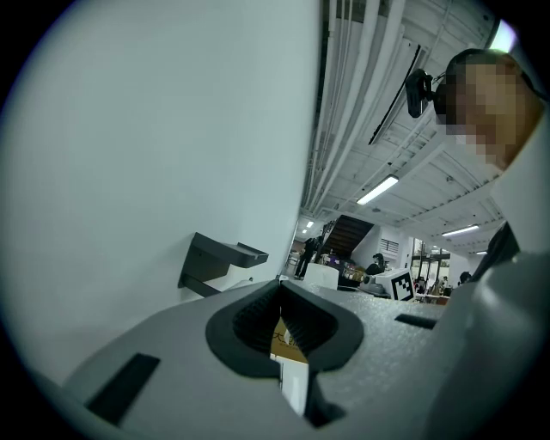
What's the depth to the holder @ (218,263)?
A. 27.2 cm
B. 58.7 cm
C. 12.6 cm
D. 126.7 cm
A.
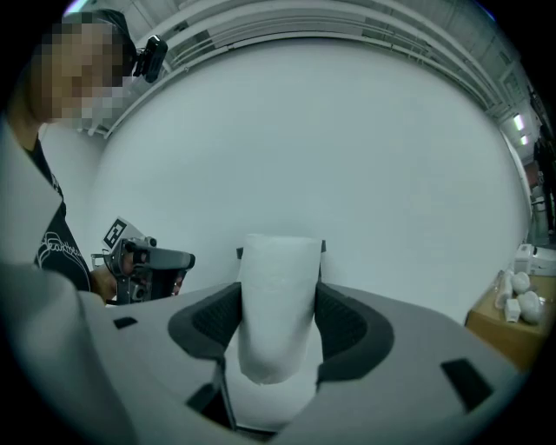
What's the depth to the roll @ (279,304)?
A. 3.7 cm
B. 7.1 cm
B.
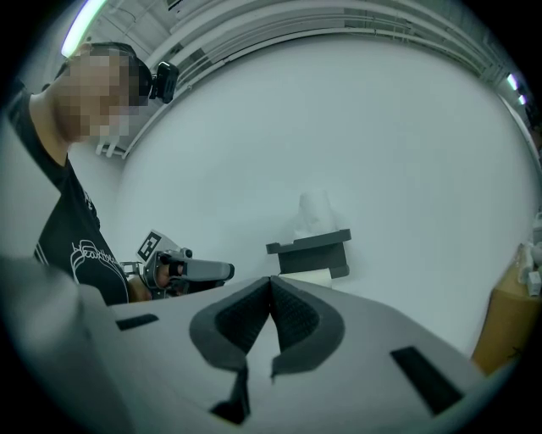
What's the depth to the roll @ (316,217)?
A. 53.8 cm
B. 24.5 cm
B.
